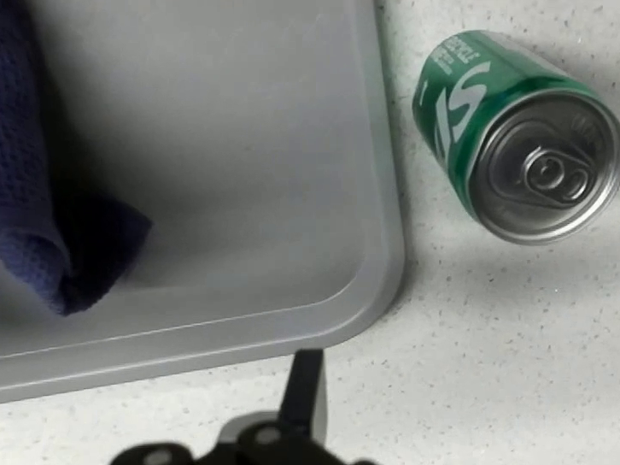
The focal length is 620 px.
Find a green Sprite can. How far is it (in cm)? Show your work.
Location: (524, 135)
Edge pixels: (461, 199), (564, 73)
Size in pixels = sqrt((564 - 461)**2 + (199 - 73)**2) = 163 px
Physical size ~ 5.1 cm
Distance = focal length * physical size / size in pixels = 620 * 5.1 / 163 = 19.4 cm
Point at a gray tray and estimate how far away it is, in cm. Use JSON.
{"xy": [224, 92], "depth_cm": 28.0}
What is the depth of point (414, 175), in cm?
31.4
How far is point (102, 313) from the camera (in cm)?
33.5
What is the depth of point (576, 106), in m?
0.20
